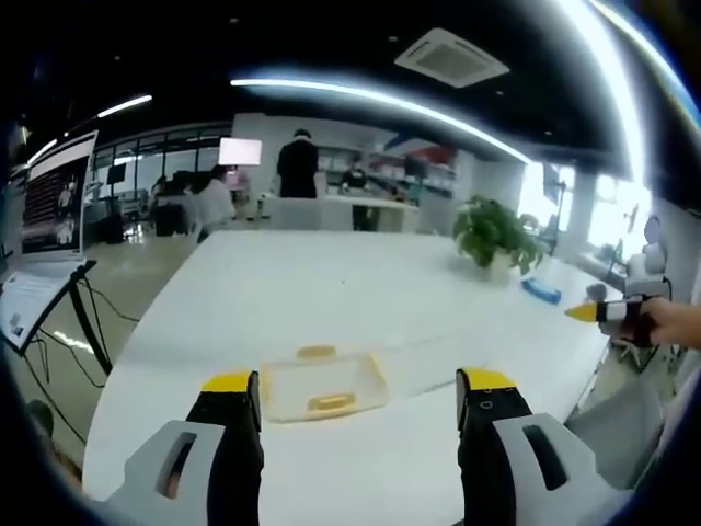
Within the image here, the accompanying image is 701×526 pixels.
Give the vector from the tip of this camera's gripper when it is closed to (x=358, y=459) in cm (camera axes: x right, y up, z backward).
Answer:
(0.4, -17.1, -7.2)

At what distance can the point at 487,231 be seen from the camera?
70.6 cm

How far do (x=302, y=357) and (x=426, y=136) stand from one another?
4.41 metres

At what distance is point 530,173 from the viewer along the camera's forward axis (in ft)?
10.99

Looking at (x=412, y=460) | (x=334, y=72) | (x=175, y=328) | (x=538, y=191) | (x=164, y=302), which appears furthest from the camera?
(x=538, y=191)

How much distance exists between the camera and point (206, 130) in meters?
2.88

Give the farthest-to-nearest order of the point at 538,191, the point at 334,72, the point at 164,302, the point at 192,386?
the point at 538,191 > the point at 334,72 > the point at 164,302 > the point at 192,386

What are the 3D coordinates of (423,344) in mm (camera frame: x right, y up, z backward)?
(126, -152, -414)

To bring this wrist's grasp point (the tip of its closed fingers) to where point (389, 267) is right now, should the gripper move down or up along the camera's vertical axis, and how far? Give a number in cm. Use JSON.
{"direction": "up", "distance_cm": 4.1}

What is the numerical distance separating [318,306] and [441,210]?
4.15 metres

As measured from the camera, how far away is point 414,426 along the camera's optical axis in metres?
0.24

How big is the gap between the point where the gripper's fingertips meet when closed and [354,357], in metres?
0.27

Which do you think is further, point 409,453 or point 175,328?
point 175,328

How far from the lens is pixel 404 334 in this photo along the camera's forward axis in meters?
0.44

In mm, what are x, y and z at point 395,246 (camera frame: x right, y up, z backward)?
(184, 91, -1091)

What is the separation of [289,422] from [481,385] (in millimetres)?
254

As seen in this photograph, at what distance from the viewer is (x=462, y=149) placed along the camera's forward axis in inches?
152.30

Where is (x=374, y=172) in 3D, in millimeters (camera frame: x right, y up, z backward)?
(291, 1594, -3785)

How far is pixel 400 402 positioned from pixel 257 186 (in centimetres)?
381.5

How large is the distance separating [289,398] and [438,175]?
444.1 centimetres

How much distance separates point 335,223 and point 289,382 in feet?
3.19

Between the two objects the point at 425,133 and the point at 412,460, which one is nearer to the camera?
the point at 412,460

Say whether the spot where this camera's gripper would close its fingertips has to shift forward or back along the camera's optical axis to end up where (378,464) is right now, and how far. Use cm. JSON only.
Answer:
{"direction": "forward", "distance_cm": 6.7}

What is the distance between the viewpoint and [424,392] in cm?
30.2

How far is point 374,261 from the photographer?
0.84 m

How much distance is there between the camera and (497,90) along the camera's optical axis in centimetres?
187.6

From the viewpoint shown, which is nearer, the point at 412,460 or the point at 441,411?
the point at 412,460
